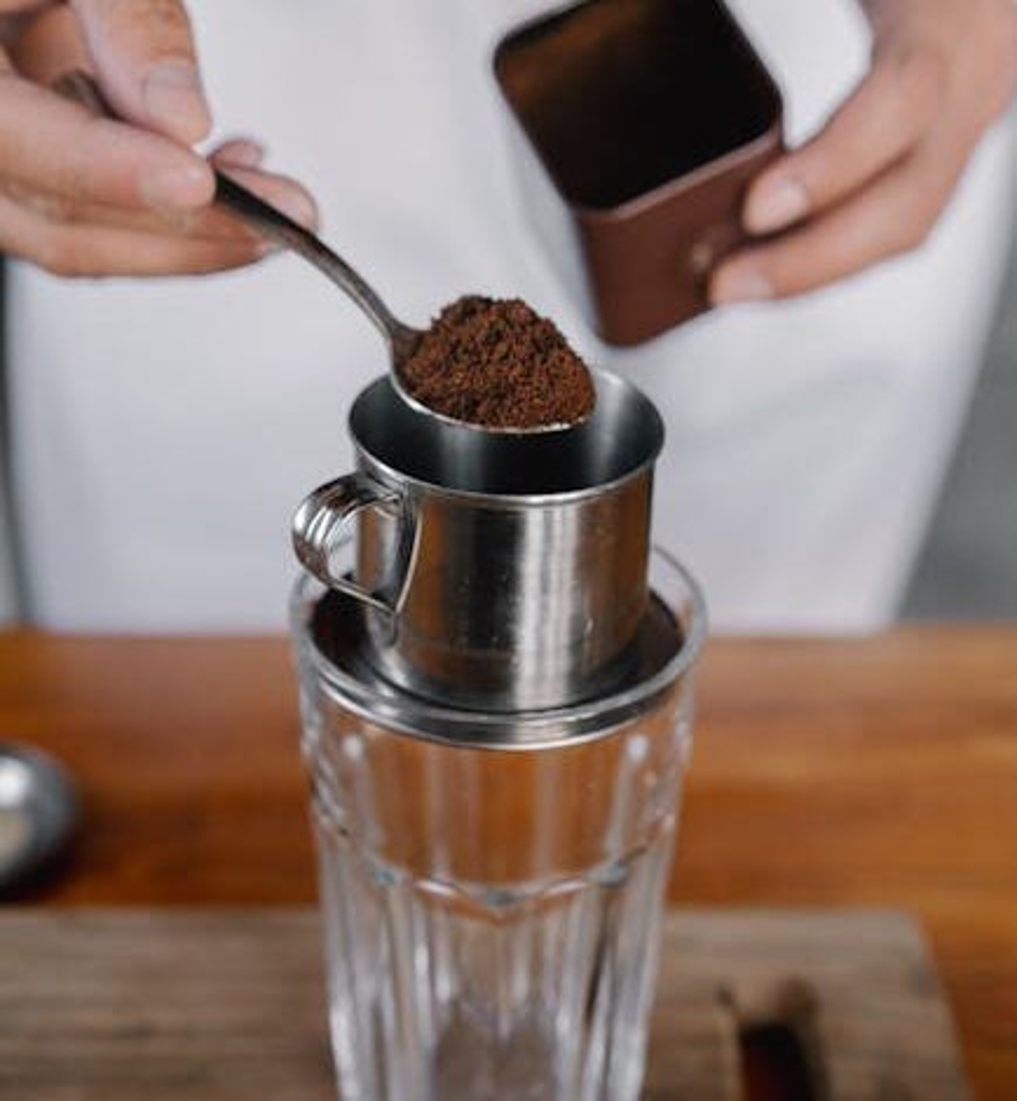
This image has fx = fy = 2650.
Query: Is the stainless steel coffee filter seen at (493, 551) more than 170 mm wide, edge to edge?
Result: No
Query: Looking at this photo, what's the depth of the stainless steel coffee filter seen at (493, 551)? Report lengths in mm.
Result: Roughly 553 mm
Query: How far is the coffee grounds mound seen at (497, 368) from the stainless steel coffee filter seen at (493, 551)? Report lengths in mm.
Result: Roughly 39 mm
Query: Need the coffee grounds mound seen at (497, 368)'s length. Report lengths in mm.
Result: Roughly 39 mm
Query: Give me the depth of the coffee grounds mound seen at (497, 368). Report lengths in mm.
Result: Roughly 560 mm
